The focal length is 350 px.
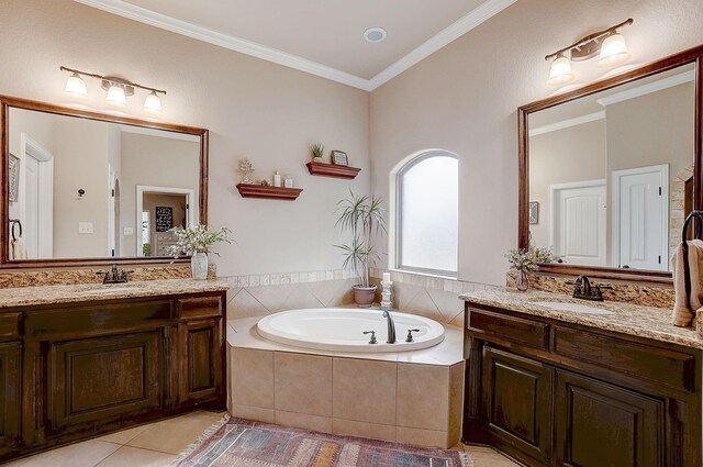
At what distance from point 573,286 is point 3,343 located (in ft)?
10.8

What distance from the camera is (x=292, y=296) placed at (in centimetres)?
345

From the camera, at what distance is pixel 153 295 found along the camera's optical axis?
2309mm

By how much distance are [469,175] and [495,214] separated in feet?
1.36

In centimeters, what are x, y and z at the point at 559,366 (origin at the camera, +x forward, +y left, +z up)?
(175, -103, -66)

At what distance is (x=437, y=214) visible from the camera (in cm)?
335

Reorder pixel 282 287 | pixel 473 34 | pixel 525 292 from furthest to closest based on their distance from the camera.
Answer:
pixel 282 287, pixel 473 34, pixel 525 292

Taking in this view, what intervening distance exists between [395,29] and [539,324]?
252cm

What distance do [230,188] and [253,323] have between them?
3.96ft

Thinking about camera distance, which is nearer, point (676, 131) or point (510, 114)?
point (676, 131)

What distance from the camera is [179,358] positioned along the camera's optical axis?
240cm

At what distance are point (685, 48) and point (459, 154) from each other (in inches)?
56.7

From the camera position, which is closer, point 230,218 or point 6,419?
point 6,419

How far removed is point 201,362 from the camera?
2.48 metres

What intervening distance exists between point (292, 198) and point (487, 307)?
2071 mm

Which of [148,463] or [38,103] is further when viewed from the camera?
[38,103]

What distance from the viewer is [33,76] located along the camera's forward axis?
8.01 ft

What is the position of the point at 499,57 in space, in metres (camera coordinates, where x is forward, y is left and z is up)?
(2.62, -1.10, 1.31)

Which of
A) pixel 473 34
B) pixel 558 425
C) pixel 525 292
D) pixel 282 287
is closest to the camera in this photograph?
pixel 558 425

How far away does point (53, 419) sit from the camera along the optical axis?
2059 mm

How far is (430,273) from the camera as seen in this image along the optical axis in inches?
133

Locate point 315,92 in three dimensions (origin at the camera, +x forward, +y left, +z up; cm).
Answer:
(361, 37, 145)

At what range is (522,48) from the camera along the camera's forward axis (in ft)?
8.13
